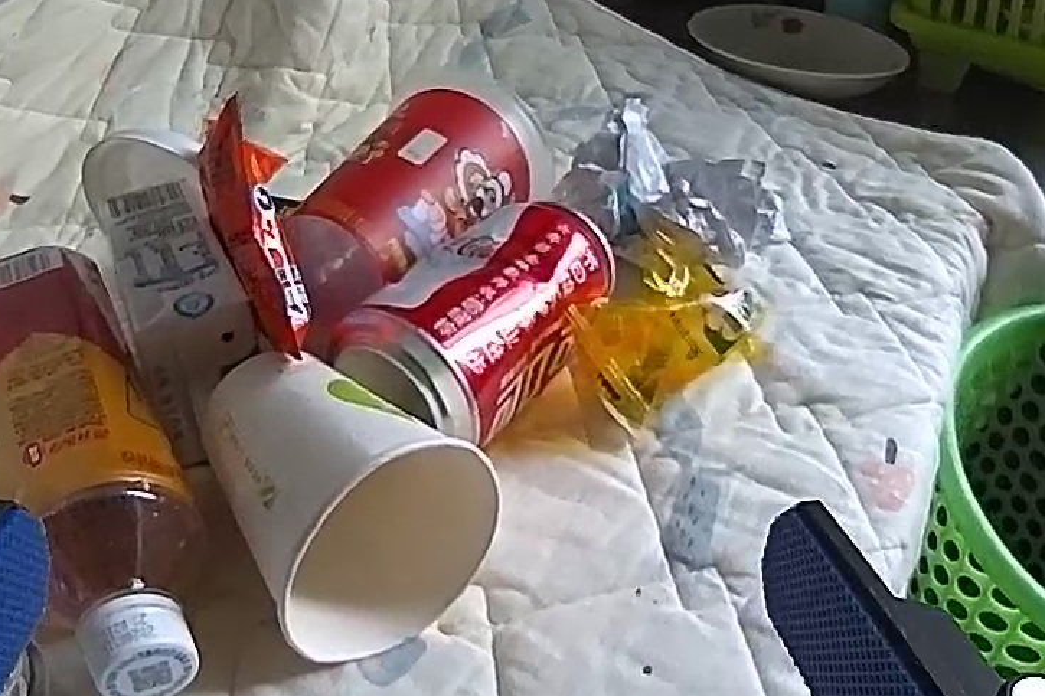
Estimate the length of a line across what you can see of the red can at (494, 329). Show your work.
True size ≈ 6.2 cm
Opposite edges: (428, 259), (547, 385)
Size in pixels = √((547 - 428)² + (385 - 259)²) = 173 px
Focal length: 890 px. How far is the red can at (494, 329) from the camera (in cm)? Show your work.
Depth = focal length · true size / size in pixels = 890 · 6.2 / 173 = 31.9 cm
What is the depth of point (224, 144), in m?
0.283
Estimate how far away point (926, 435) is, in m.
0.313
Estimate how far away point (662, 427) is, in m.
0.324
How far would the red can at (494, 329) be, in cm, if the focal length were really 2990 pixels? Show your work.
Depth = focal length · true size / size in pixels = 2990 · 6.2 / 173 = 107.2 cm
